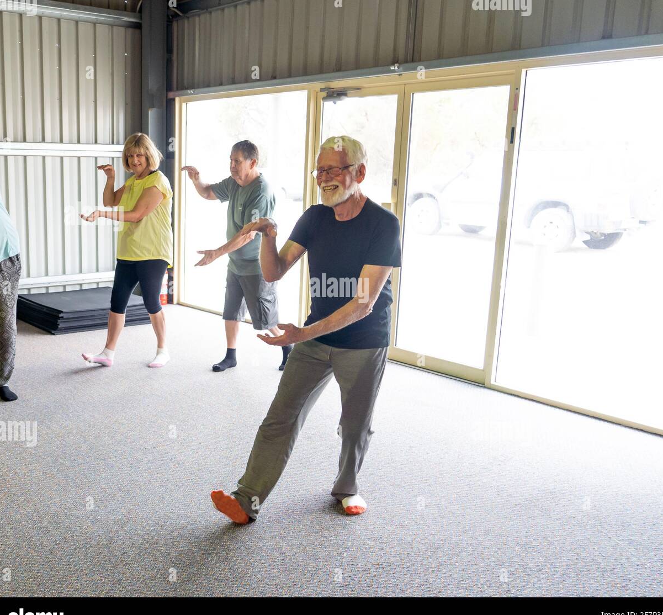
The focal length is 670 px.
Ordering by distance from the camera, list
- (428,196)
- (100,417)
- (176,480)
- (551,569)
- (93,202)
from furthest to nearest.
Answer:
(93,202), (428,196), (100,417), (176,480), (551,569)

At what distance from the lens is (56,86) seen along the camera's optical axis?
264 inches

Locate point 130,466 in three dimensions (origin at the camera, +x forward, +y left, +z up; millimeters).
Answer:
(3371, 1012, -799)

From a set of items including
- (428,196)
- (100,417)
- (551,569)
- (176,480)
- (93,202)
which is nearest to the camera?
(551,569)

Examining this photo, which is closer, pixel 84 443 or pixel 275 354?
pixel 84 443

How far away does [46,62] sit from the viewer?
661 centimetres

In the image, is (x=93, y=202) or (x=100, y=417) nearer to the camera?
(x=100, y=417)

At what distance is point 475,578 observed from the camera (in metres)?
2.51

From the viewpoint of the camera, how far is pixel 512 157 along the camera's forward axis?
451cm

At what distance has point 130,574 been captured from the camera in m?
2.45

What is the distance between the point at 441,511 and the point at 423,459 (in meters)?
0.59

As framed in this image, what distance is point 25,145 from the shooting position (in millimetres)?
6511

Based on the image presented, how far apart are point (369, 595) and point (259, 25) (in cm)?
528

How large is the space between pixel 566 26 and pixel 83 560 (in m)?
3.92

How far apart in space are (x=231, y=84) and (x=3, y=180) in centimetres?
237

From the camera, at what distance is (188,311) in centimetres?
716

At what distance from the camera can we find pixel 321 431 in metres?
3.96

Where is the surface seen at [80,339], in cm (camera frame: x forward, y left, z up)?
(585, 219, -28)

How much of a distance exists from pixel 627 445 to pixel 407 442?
51.3 inches

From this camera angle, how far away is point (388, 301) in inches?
109

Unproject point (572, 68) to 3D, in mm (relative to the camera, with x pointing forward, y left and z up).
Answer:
(4155, -1500, 1488)

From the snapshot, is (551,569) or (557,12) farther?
(557,12)
